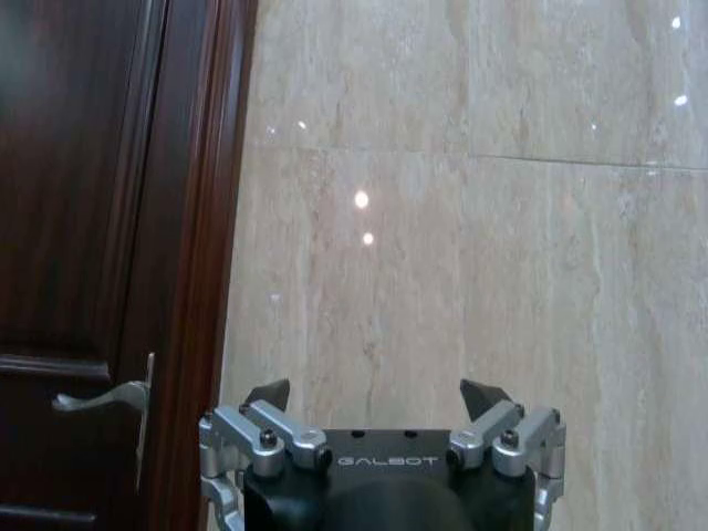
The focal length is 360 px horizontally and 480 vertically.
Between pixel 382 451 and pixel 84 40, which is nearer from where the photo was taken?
pixel 382 451

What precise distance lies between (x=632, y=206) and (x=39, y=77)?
813 mm

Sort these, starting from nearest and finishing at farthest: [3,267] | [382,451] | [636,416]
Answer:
[382,451] < [636,416] < [3,267]

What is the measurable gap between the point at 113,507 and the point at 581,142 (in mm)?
642

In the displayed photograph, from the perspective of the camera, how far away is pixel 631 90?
0.388 metres

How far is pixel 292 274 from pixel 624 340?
0.335m

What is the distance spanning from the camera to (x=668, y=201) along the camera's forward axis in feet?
1.207

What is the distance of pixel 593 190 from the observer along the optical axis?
0.375m

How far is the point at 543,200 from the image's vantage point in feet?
1.234

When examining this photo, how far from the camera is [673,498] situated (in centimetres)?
32.8

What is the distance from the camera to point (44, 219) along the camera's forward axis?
0.515 m

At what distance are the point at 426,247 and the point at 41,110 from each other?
59.8 centimetres

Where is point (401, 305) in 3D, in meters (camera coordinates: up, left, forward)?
(-0.027, -0.044, 0.369)

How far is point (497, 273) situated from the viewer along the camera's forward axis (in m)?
0.368

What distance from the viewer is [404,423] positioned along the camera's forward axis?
35.3 centimetres

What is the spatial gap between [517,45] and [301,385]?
36.6 centimetres

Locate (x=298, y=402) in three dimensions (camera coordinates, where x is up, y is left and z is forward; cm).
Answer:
(-9.9, 6.0, 36.4)

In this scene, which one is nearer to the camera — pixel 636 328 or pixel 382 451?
pixel 382 451

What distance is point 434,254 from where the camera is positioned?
1.228ft

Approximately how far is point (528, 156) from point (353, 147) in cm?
18.8

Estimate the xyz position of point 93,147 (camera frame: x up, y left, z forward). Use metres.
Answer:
(0.136, 0.390, 0.526)

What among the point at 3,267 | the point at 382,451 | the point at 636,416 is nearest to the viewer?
the point at 382,451

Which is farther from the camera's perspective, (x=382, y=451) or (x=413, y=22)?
(x=413, y=22)
